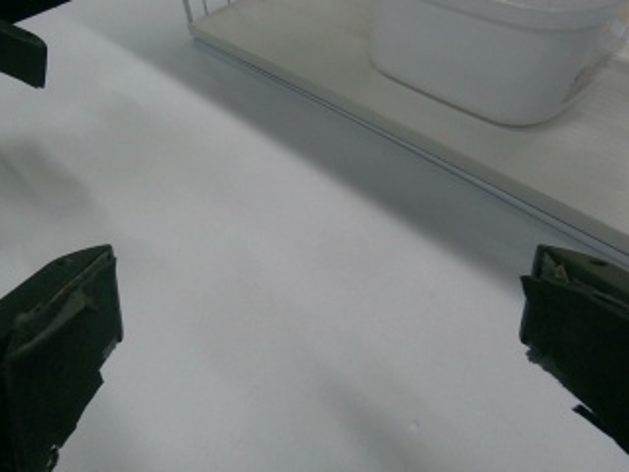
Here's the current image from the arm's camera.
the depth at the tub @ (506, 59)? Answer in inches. ~7.9 inches
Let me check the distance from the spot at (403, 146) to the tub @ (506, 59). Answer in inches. ~2.6 inches
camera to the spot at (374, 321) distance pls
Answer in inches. ~7.1 inches
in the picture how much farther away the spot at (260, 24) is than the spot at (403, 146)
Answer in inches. ~2.8 inches
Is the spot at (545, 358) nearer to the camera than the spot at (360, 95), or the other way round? the spot at (545, 358)
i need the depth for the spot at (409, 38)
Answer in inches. ~9.0 inches
